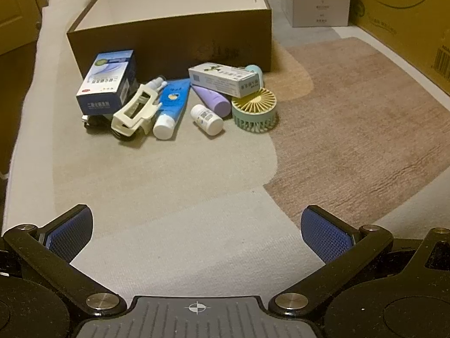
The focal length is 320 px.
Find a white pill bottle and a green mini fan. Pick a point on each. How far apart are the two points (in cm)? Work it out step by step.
White pill bottle: pixel (207, 119), depth ≈ 43.8 cm
Green mini fan: pixel (254, 108), depth ≈ 43.0 cm
Offset across the image ≈ 6.5 cm
Depth offset = 43.8 - 43.0 = 0.8 cm
Straight-line distance = sqrt(offset across the image^2 + depth offset^2) = sqrt(6.5^2 + 0.8^2) = 6.5 cm
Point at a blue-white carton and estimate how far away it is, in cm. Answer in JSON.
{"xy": [108, 85], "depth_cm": 44.8}
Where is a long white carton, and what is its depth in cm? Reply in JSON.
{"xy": [223, 78], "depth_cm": 44.5}
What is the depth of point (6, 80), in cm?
165.4
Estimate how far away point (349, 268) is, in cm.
6.6
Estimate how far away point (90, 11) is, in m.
0.596
